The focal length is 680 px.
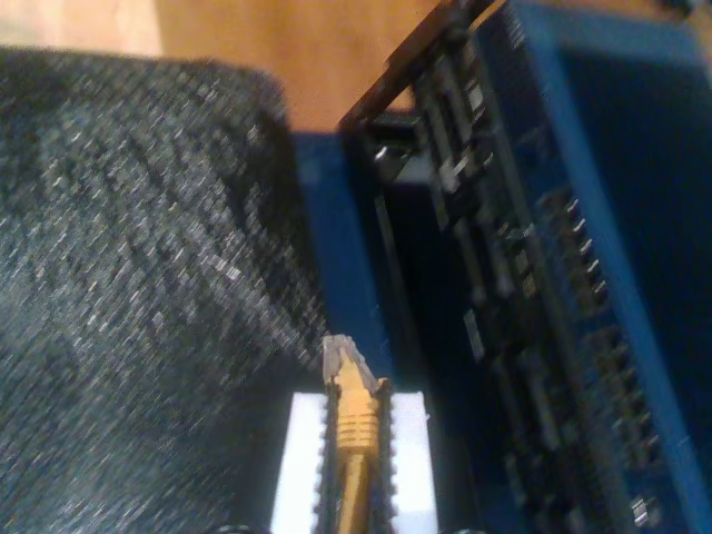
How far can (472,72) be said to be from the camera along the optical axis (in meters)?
0.490

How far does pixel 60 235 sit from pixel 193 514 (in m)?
0.215

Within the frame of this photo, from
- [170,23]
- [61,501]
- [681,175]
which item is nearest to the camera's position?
[61,501]

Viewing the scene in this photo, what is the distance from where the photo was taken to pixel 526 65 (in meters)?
0.454

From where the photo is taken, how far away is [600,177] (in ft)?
1.469

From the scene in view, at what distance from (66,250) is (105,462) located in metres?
0.148

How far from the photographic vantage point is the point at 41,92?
19.54 inches

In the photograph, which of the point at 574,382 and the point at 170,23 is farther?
the point at 170,23

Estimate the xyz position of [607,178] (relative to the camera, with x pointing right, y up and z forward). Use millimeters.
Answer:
(161, 57, 452)

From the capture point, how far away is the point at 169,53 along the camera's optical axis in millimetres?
656

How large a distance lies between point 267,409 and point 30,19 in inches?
15.81

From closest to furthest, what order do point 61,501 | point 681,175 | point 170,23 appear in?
point 61,501
point 681,175
point 170,23

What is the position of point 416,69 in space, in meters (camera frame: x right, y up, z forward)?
(0.042, 0.158, 0.549)

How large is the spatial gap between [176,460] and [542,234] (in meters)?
0.297

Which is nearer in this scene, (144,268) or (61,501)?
(61,501)

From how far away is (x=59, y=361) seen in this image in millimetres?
459

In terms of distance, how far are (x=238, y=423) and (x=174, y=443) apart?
4.8 cm

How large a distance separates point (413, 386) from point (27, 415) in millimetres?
297

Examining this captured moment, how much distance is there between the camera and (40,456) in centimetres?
43.9

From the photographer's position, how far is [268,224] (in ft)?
1.827

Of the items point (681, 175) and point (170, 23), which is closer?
point (681, 175)

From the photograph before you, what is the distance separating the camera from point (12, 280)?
45.7 cm

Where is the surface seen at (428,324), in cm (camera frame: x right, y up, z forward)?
(5.6, -5.2, 59.0)
